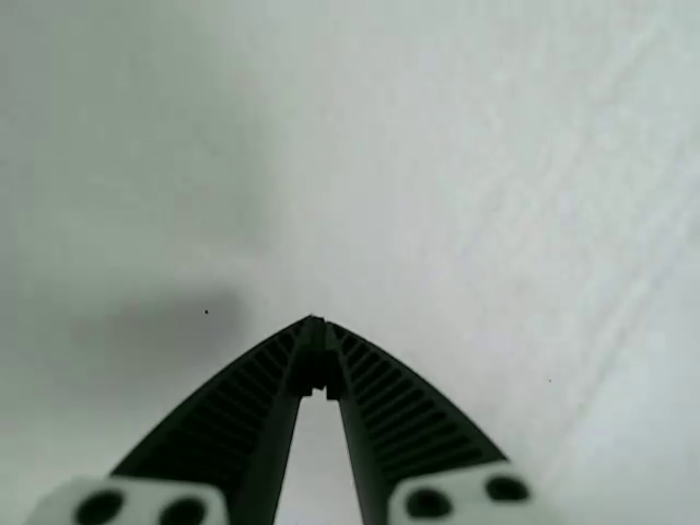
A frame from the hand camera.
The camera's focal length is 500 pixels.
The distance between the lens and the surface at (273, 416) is 9.6 centimeters.
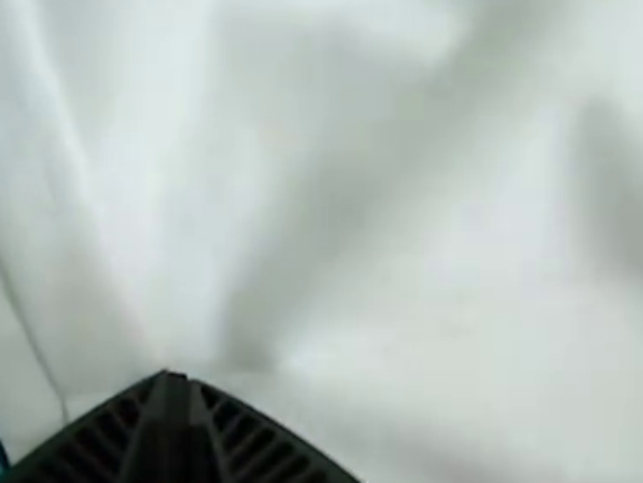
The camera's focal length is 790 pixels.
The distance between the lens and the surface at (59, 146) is 11.3 centimeters.
